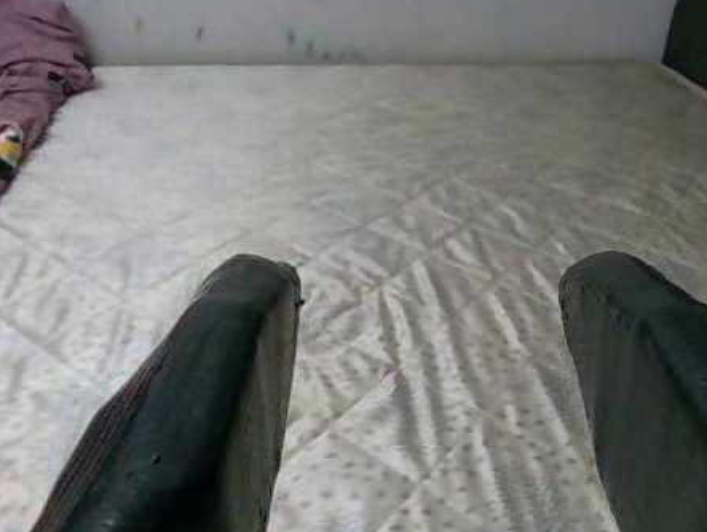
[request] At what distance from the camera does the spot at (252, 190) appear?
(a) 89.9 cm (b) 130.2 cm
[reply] (a) 89.9 cm
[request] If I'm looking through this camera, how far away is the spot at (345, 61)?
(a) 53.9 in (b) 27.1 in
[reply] (a) 53.9 in
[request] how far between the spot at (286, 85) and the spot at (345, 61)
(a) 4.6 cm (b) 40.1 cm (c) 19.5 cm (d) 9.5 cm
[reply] (c) 19.5 cm
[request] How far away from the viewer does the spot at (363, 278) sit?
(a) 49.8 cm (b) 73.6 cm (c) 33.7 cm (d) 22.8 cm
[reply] (b) 73.6 cm
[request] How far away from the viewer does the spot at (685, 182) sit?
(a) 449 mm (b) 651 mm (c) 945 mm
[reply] (c) 945 mm
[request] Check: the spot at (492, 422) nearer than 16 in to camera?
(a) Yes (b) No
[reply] (b) No
